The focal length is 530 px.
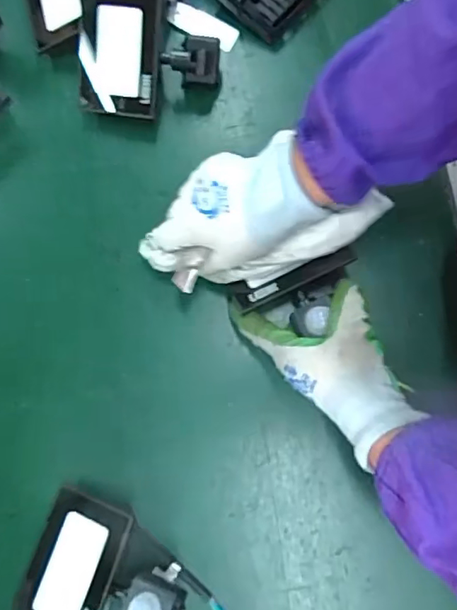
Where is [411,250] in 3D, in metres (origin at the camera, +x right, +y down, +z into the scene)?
(0.177, -0.053, 0.514)

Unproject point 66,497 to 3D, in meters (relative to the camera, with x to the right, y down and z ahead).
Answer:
(-0.130, 0.155, 0.435)

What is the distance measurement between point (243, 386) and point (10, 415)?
20.5 cm

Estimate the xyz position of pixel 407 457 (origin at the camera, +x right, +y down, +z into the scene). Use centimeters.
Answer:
(10.8, 9.2, 32.5)

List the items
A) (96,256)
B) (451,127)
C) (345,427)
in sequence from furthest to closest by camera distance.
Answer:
1. (96,256)
2. (345,427)
3. (451,127)

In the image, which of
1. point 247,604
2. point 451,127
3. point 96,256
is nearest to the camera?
point 451,127

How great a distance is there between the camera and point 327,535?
1.460 feet

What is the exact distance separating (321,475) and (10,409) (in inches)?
10.85

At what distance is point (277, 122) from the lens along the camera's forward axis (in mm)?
526

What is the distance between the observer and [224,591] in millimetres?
436

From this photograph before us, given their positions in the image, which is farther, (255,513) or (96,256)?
(96,256)

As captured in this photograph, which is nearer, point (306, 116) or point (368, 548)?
point (306, 116)

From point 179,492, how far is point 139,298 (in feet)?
0.563

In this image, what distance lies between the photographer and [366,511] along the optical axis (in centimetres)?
45.1

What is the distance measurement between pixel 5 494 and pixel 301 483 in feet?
0.834

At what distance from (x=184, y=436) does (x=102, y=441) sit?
0.231 feet

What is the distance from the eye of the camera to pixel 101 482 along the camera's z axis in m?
0.457

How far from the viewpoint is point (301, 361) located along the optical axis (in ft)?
1.318

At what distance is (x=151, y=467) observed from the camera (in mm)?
455

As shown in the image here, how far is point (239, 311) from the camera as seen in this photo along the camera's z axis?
1.477 ft

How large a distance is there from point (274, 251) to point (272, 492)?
20.2 cm

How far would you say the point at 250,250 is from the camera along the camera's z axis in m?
0.428

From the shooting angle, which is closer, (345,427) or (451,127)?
(451,127)
